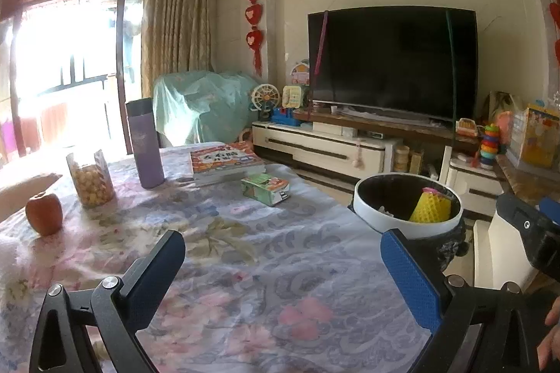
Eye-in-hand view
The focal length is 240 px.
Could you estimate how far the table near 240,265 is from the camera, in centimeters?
26.1 centimeters
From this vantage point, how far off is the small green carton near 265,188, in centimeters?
39.4 centimeters
